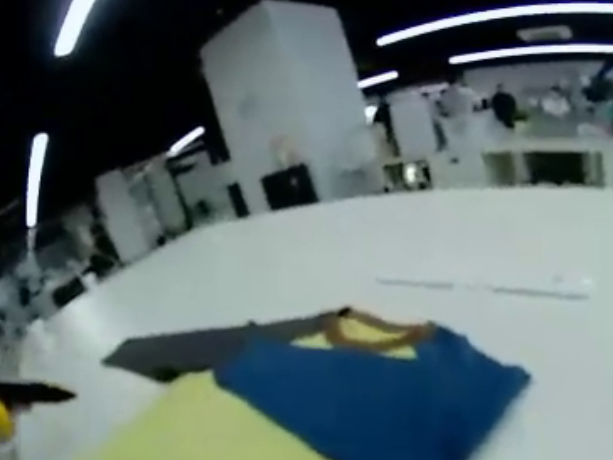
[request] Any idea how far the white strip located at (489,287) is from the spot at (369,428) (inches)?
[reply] ~10.2 inches.
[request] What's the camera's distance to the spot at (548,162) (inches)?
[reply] ~101.8 inches.
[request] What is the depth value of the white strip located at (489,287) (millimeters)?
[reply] ~396 millimeters.
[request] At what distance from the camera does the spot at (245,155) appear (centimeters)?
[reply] ~327.3 centimeters.
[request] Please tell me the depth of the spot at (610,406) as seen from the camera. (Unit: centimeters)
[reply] ~16.4 centimeters.
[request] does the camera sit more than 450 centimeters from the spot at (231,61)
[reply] No.
